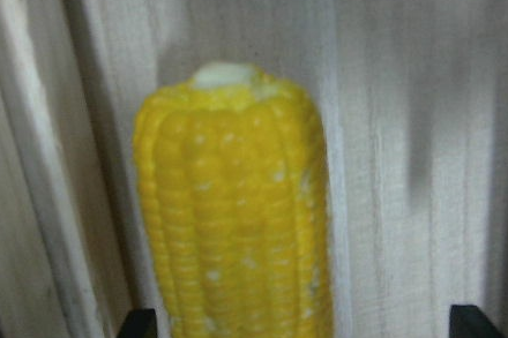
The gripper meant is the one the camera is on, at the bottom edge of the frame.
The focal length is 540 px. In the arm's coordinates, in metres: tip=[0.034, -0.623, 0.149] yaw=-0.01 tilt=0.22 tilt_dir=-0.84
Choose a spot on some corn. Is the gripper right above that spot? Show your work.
Corn: at (238, 247)
Going straight down, the gripper lands at: (299, 324)
Error right in the image ≈ -0.019 m
Error up in the image ≈ 0.038 m
Image right, in the arm's axes = (cos(yaw), sin(yaw)) = (cos(-0.01), sin(-0.01)) = (1.000, -0.010)
Image up, in the arm's axes = (-sin(yaw), cos(yaw)) = (0.010, 1.000)
Move = error right × image right + error up × image up = -0.019 × (1.000, -0.010) + 0.038 × (0.010, 1.000) = (-0.019, 0.038) m
New position = tip + move = (0.034, -0.623) + (-0.019, 0.038) = (0.015, -0.585) m
Distance to move = √((-0.019)² + 0.038²) = 0.042 m
Lined up (within 0.02 m)? 0.042 ≥ 0.02, so no
